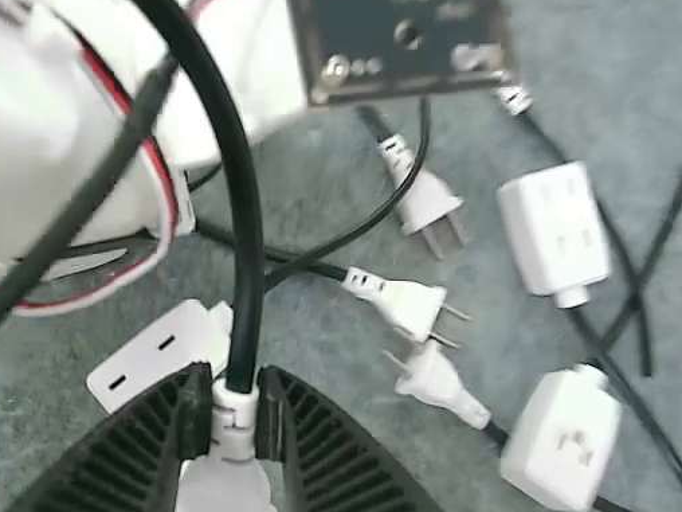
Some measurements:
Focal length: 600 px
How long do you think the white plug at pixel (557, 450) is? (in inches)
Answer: About 2.3 inches.
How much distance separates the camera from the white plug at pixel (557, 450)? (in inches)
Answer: About 9.1 inches.
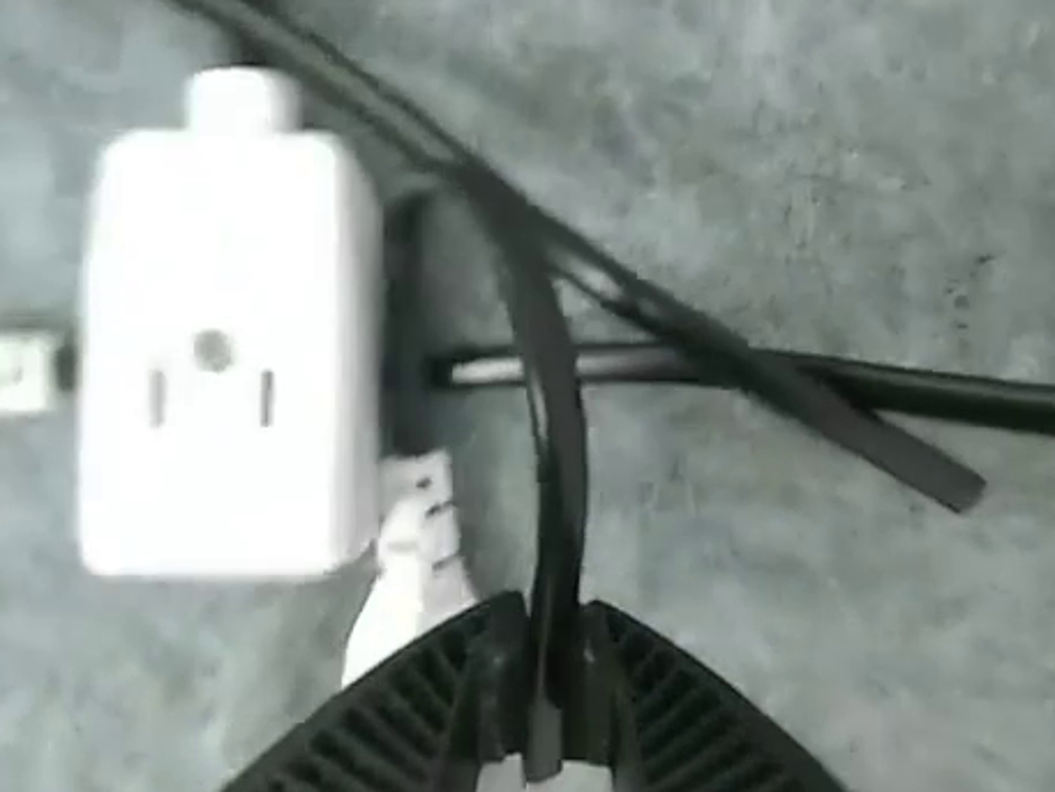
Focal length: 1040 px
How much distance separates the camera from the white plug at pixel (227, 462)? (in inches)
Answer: About 4.7 inches.
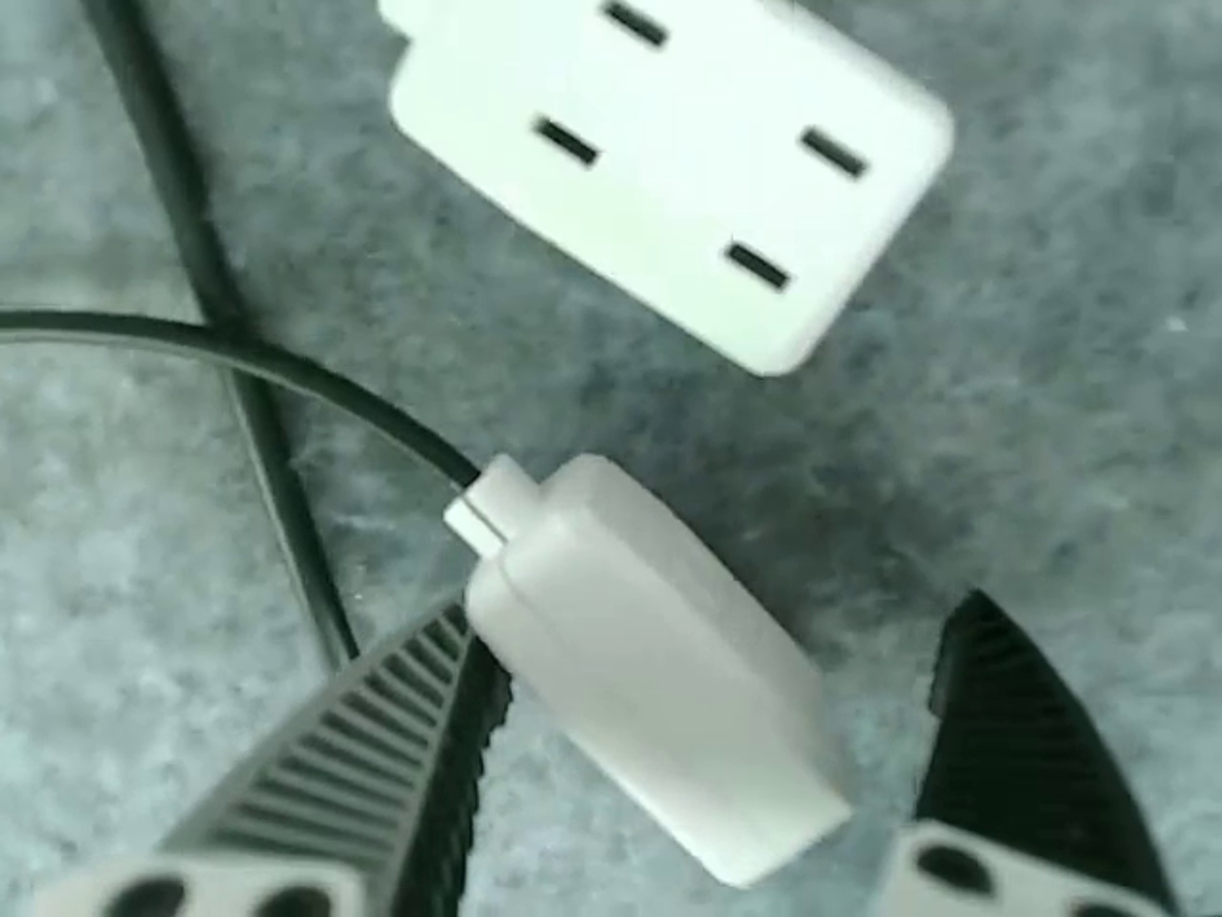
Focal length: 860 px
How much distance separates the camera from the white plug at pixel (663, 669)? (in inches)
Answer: About 3.6 inches.
